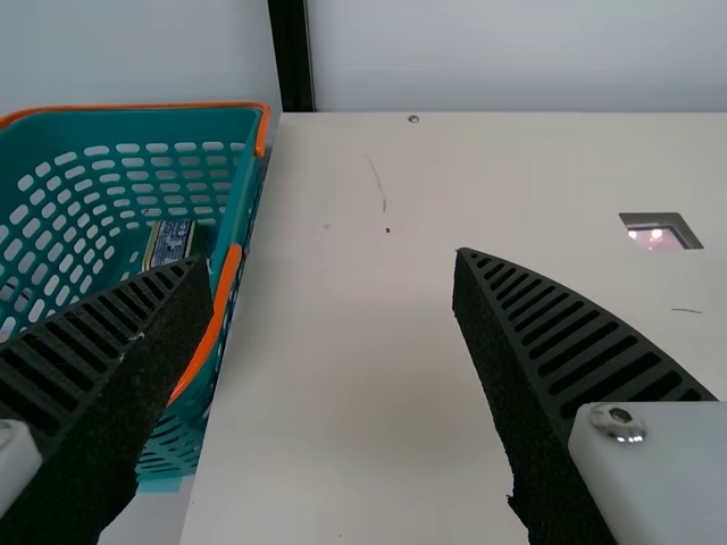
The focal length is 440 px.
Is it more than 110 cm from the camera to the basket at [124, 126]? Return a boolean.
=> False
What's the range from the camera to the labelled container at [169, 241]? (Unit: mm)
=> I'd say 535 mm.
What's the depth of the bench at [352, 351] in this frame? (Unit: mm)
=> It's 336 mm away.
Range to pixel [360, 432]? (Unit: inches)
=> Maybe 11.7 in.
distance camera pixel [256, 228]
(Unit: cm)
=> Close to 42.1 cm.
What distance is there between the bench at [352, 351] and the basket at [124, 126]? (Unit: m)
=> Looks like 0.383 m.
